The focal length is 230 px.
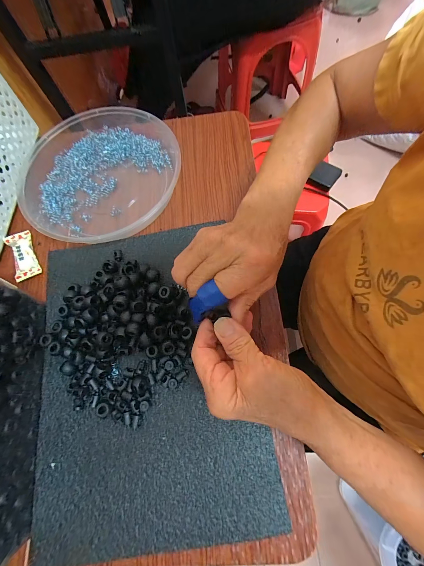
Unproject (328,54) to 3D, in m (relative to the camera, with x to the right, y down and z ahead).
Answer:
(0.624, -1.221, 1.252)

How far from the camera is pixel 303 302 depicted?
0.361 metres

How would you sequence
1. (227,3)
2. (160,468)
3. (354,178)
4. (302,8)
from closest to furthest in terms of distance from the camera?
(160,468), (227,3), (302,8), (354,178)

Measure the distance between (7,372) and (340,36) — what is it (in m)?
1.897

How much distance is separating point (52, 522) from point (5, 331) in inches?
7.66

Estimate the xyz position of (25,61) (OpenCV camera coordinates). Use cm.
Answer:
(-46.3, -55.0, 58.2)

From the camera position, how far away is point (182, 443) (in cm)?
24.3

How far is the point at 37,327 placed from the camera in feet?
0.951

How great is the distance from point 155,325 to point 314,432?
0.579 feet

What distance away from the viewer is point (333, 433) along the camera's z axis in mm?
167

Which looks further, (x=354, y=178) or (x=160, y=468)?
(x=354, y=178)

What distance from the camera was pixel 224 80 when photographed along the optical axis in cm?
101.3

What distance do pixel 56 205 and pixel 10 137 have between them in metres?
0.123

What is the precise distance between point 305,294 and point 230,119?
312mm

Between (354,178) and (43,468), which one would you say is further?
(354,178)

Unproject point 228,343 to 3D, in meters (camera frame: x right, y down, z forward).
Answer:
(0.014, 0.049, 0.192)

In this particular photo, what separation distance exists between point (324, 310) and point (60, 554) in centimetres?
37.5

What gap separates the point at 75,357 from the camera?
26.0 cm

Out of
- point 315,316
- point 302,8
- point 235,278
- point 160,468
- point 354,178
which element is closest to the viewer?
point 235,278

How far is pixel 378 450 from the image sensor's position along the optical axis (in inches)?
7.10

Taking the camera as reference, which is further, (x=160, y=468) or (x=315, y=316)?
(x=315, y=316)

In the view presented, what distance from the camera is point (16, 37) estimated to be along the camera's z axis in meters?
0.541

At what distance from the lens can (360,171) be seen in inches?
37.00
